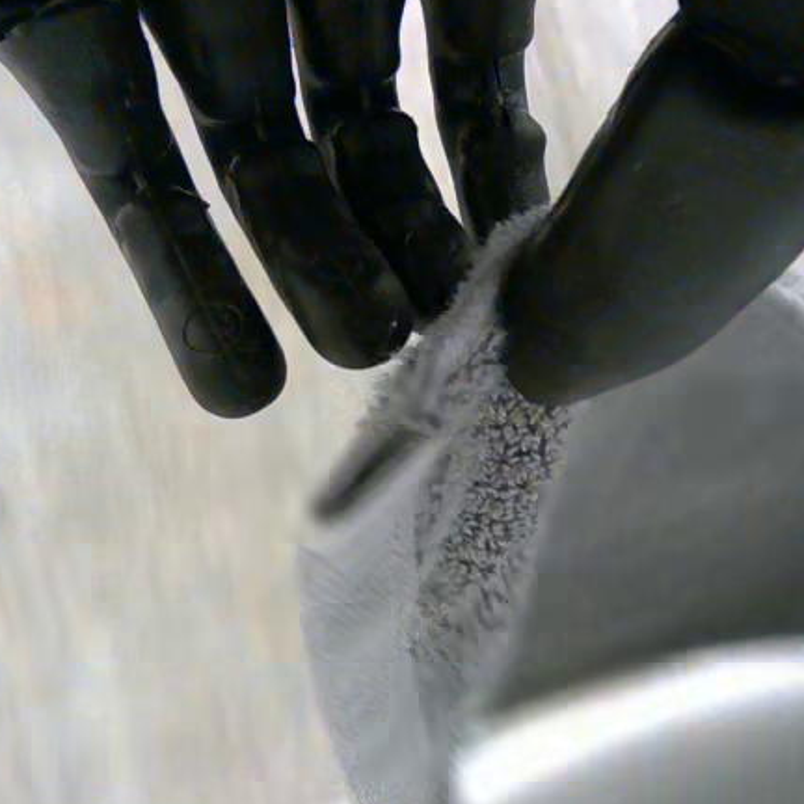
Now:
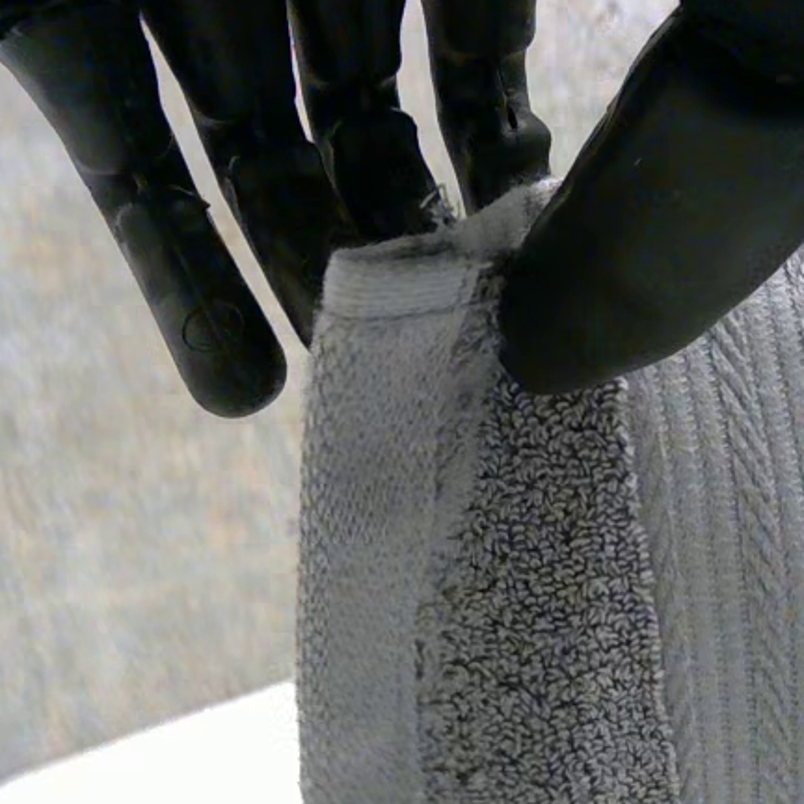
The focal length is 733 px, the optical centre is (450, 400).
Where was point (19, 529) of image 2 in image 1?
[11, 627]
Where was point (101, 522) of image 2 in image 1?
[110, 614]
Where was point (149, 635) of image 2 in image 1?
[172, 754]
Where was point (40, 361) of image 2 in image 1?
[35, 421]
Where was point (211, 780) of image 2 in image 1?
out of view
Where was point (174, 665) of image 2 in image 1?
[202, 791]
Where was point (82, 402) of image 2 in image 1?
[86, 468]
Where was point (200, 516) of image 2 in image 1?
[230, 602]
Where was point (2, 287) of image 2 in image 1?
out of view
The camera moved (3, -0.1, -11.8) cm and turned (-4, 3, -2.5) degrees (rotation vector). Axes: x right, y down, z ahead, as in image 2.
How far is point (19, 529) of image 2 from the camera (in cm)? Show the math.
In image 1: (11, 627)
Lens distortion: small
Corrected for the turn = (11, 627) rotated by (4, -3, 2.5) degrees = (-43, 558)
Parallax in x = -43 − 19 = -62 px
Pixels from centre = -43 − 450 = -493 px
Depth = (focal length × move right − pixels from centre × move ahead) / parallax = (733 × 3 − (-493) × (-11.8)) / (-62) = (2199 − 5817.4) / (-62) = -3618.4 / (-62) = 58.4 cm
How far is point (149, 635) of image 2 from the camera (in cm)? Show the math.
In image 1: (172, 754)
Lens distortion: small
Corrected for the turn = (172, 754) rotated by (4, -3, 2.5) degrees = (122, 687)
Parallax in y = 687 − 635 = 52 px
Pixels from centre = 687 − 400 = 287 px
Depth = (focal length × move down − pixels from centre × move ahead) / parallax = (733 × (-0.1) − 287 × (-11.8)) / 52 = (-73.3 − (-3386.6)) / 52 = 3313.3 / 52 = 63.7 cm
